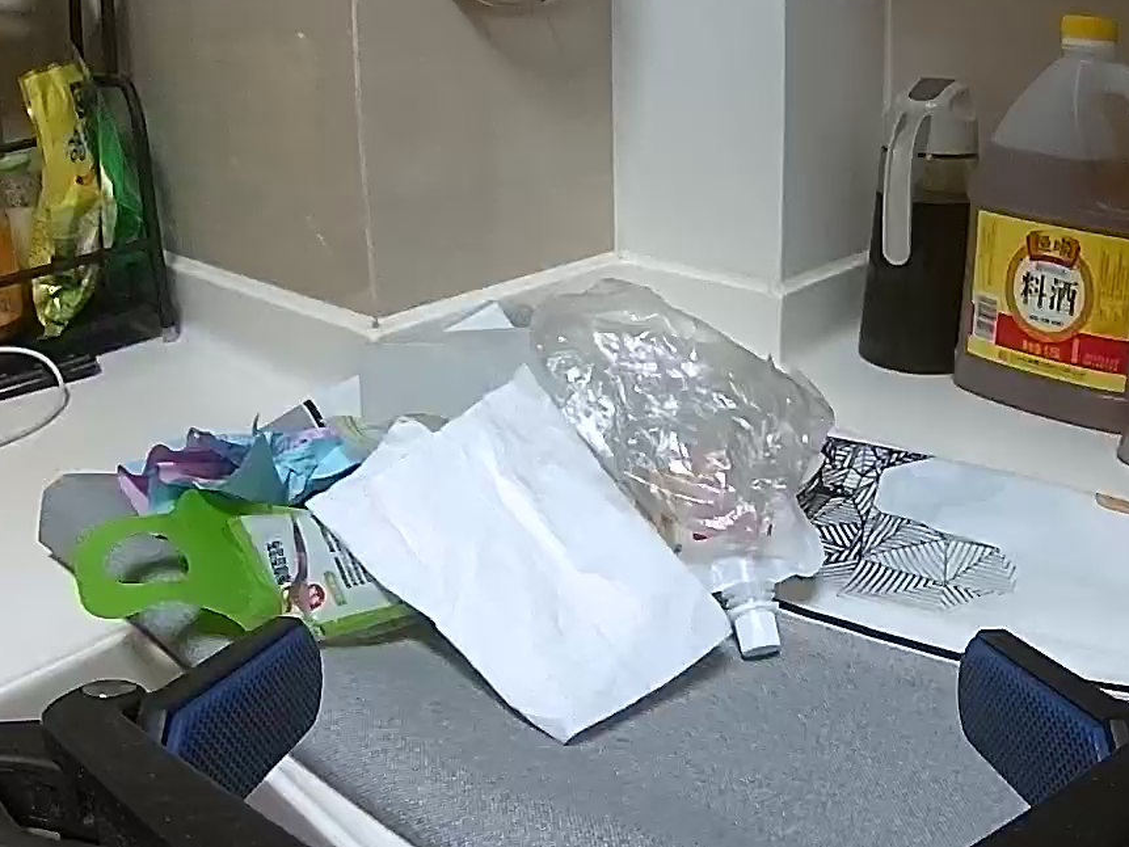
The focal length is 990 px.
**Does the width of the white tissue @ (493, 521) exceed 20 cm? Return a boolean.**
False

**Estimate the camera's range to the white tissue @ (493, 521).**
37.2 cm

